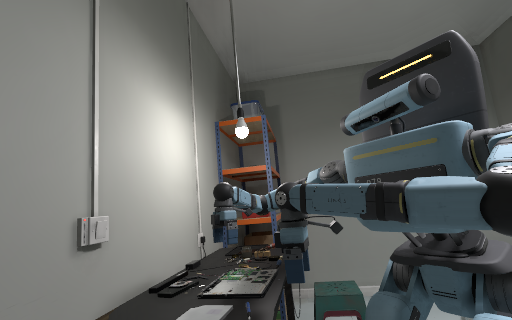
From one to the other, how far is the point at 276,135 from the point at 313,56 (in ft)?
3.20

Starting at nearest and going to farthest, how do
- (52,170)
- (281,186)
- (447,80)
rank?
(281,186) → (52,170) → (447,80)

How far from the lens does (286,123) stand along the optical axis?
3.30m

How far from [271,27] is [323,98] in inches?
45.95

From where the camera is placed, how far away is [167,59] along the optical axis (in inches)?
63.31

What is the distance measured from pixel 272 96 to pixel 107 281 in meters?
2.82

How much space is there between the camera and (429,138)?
0.78 meters

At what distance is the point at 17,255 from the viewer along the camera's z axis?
2.158 feet

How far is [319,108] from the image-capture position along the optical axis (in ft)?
10.69

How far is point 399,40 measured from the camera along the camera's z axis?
2.82 meters

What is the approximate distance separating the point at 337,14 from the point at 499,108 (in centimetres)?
206.5

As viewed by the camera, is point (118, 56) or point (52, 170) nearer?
point (52, 170)

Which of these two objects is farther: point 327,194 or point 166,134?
point 166,134

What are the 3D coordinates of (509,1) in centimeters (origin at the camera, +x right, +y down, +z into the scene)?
(221.5, -138.5, 236.9)

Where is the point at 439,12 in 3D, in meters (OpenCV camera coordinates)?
(1.645, -1.322, 2.431)

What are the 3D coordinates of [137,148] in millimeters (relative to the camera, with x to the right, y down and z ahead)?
(-525, -51, 1202)

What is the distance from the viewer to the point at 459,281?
0.86 meters

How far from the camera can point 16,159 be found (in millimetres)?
682

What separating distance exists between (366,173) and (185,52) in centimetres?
153.4

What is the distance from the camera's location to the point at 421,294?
0.98 m

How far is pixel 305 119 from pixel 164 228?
7.677ft

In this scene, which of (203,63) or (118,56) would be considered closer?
(118,56)

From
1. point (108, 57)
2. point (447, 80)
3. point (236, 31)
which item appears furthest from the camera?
point (236, 31)
